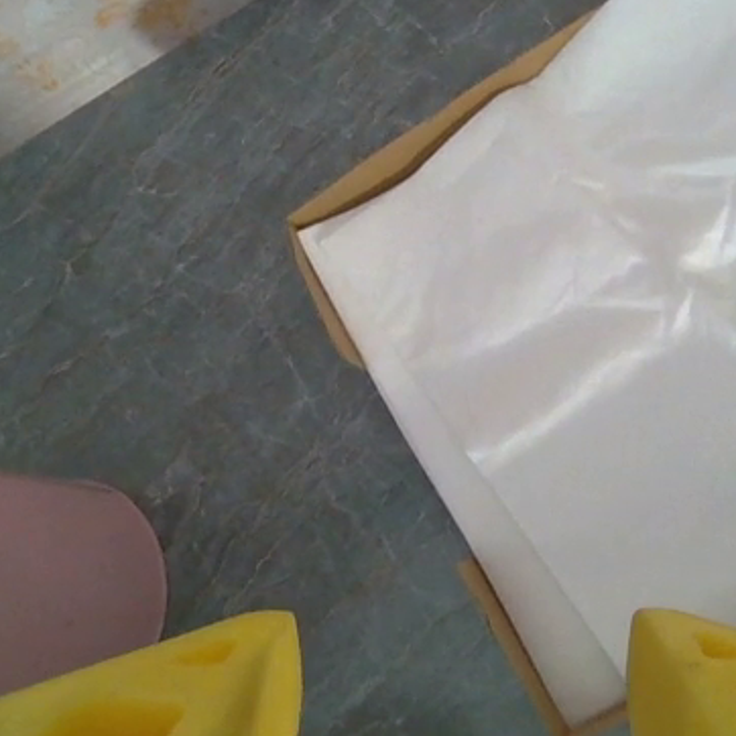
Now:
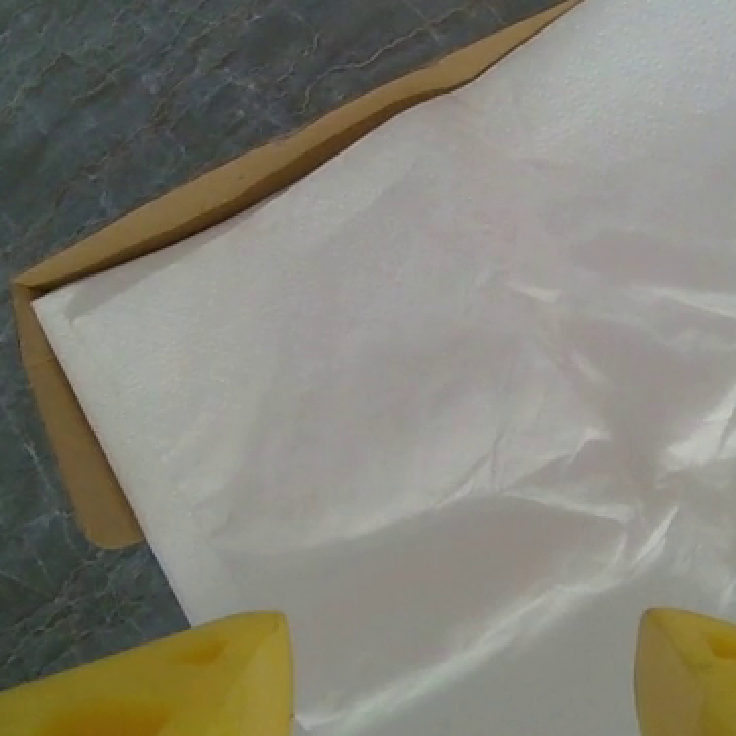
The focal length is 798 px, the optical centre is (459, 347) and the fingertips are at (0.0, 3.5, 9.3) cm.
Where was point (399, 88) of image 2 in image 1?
[491, 82]
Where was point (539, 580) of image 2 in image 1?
[612, 350]
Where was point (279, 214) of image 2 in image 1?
[431, 168]
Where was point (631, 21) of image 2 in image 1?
[623, 20]
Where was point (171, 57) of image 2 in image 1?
[359, 116]
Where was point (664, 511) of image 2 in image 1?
[685, 295]
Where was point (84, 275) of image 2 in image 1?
[323, 219]
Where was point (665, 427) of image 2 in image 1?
[679, 246]
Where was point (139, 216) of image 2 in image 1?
[353, 175]
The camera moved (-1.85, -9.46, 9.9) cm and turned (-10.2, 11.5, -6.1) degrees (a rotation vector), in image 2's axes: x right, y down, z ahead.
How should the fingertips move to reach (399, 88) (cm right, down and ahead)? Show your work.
Match in image 1: (491, 82)
Lens distortion: small
Corrected for the turn = (491, 82) rotated by (10.2, -11.5, 6.1) degrees = (364, -94)
Disparity in y = -94 - 88 = -182 px
Pixels from centre = -94 - 347 = -441 px
Depth = (focal length × move down - pixels from centre × move ahead) / disparity = (798 × (-9.46) - (-441) × 9.9) / (-182) = (-7549.08 - (-4365.9)) / (-182) = -3183.18 / (-182) = 17.5 cm
Right of the camera = (x - centre x) × depth / focal length = (399 - 459) × 17.5 / 798 = -1.3 cm
Down from the camera = (y - centre y) × depth / focal length = (88 - 347) × 17.5 / 798 = -5.7 cm
From the fingertips = (right, down, depth) - fingertips = (-1.3, -5.7, 17.5) - (0.0, 3.5, 9.3) = (-1.3, -9.2, 8.2) cm
Between the fingers? no
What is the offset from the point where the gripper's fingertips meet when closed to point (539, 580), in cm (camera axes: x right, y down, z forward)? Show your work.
Match in image 1: (612, 350)
Lens distortion: small
Corrected for the turn = (612, 350) rotated by (10.2, -11.5, 6.1) degrees = (457, 215)
Disparity in y = 215 - 580 = -365 px
Pixels from centre = 215 - 347 = -132 px
Depth = (focal length × move down - pixels from centre × move ahead) / disparity = (798 × (-9.46) - (-132) × 9.9) / (-365) = (-7549.08 - (-1306.8)) / (-365) = -6242.28 / (-365) = 17.1 cm
Right of the camera = (x - centre x) × depth / focal length = (539 - 459) × 17.1 / 798 = 1.7 cm
Down from the camera = (y - centre y) × depth / focal length = (580 - 347) × 17.1 / 798 = 5.0 cm
From the fingertips = (right, down, depth) - fingertips = (1.7, 5.0, 17.1) - (0.0, 3.5, 9.3) = (1.7, 1.5, 7.8) cm
Between the fingers? no
